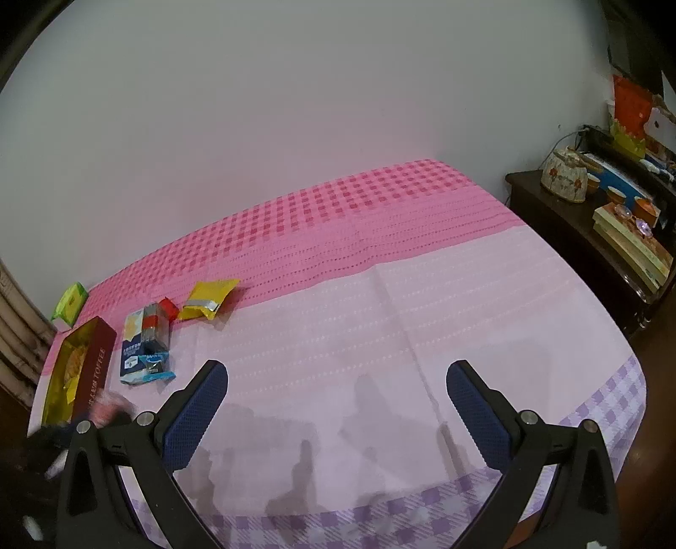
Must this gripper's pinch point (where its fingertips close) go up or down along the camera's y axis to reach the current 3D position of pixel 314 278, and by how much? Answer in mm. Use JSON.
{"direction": "up", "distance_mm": 46}

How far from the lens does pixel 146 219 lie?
1.566 feet

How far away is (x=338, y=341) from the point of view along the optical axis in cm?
25.1

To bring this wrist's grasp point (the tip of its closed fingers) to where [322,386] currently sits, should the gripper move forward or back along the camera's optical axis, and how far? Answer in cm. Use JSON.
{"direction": "forward", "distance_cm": 9.2}

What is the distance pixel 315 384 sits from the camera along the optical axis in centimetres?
22.5

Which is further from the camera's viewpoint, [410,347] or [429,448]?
[410,347]

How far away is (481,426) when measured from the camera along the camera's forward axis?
7.0 cm

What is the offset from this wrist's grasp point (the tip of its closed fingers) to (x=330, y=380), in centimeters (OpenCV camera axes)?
(-0.7, 4.8, 9.5)

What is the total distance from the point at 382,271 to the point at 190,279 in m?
0.32

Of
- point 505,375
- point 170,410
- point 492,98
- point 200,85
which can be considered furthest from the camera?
point 492,98

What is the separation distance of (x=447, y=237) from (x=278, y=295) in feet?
0.76

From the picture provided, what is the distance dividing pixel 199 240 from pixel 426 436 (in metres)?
0.53

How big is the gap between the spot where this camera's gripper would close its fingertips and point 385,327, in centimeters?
13.0

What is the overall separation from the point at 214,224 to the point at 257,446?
1.546ft

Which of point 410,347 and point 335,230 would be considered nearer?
point 410,347

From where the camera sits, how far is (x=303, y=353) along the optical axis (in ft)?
0.82

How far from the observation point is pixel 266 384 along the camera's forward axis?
0.23 metres

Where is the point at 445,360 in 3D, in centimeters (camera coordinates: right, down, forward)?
(9.6, 6.5, 21.1)

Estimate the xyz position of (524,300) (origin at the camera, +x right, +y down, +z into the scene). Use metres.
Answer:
(0.202, 0.015, 0.226)

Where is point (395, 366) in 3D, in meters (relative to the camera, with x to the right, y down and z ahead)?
(0.052, 0.071, 0.219)

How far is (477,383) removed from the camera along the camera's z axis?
8.1cm

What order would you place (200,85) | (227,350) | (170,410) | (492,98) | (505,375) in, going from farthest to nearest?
1. (492,98)
2. (200,85)
3. (227,350)
4. (505,375)
5. (170,410)

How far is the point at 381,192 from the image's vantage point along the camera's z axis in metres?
0.44

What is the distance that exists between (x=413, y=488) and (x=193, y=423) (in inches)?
6.41

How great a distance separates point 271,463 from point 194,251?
1.391ft

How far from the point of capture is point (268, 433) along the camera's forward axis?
19.8cm

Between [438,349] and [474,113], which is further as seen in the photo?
[474,113]
